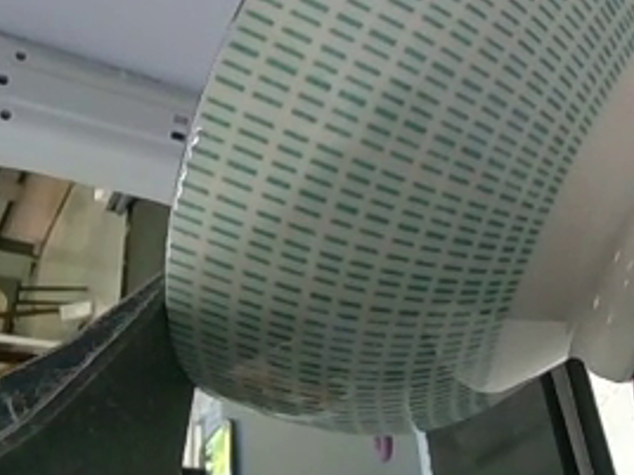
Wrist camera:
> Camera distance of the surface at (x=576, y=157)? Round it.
Roughly 12 cm.
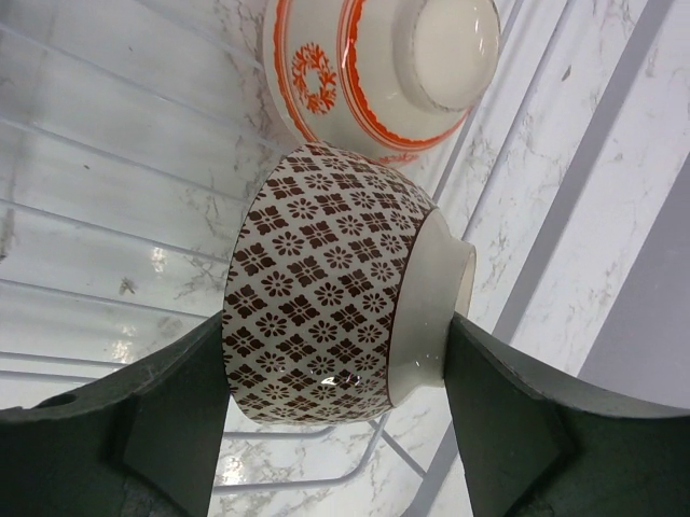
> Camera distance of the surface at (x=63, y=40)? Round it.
Roughly 17 cm.
